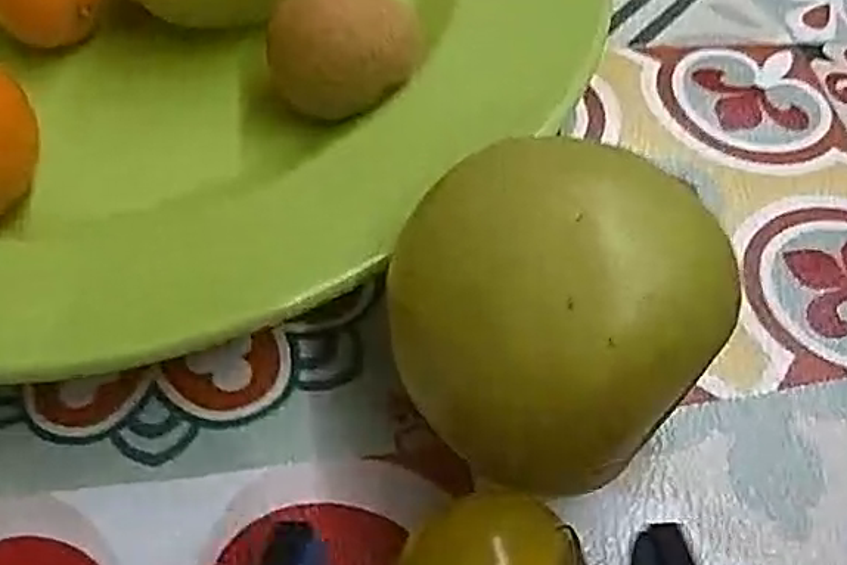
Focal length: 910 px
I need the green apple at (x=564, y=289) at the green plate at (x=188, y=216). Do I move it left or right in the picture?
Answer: left
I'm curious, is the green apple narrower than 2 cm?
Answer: no
